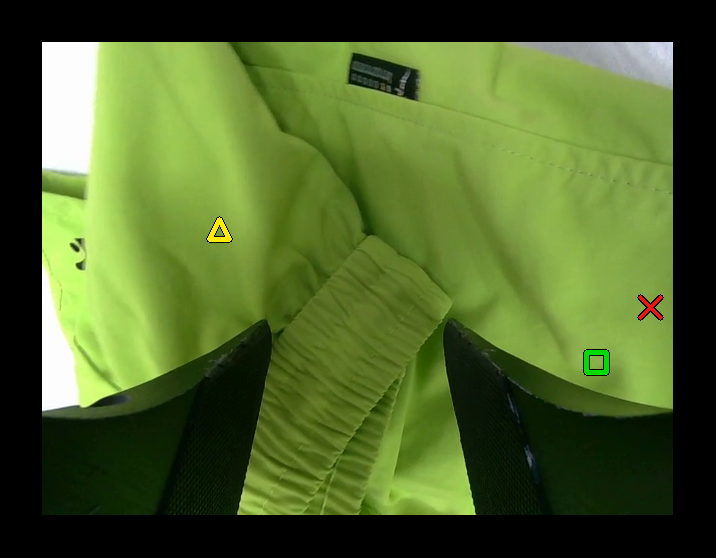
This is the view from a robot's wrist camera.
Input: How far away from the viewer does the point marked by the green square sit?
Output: about 150 millimeters
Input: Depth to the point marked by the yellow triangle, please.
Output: about 145 millimeters
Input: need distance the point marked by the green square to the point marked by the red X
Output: about 28 millimeters
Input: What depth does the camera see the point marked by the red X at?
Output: about 141 millimeters
